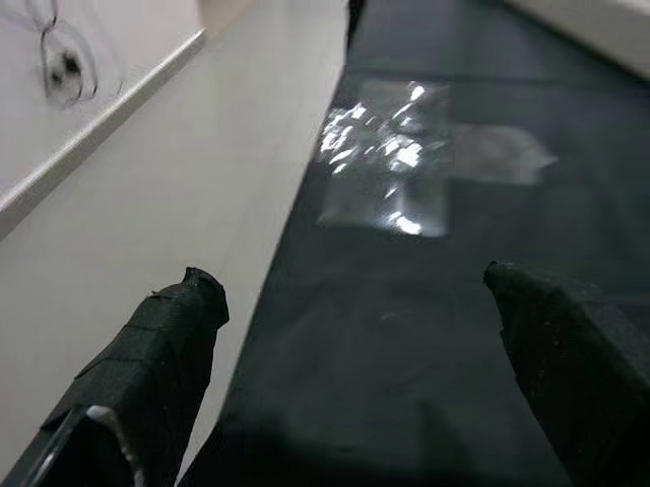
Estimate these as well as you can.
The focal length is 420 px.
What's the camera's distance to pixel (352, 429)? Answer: Around 130 mm.
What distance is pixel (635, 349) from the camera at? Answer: About 64 mm.
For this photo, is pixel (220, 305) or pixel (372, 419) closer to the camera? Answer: Pixel (220, 305) sits closer.
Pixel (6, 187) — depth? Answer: Maybe 1065 mm.
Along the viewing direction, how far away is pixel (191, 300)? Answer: 84 mm or so.
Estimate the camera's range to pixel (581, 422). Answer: Looks like 70 mm.
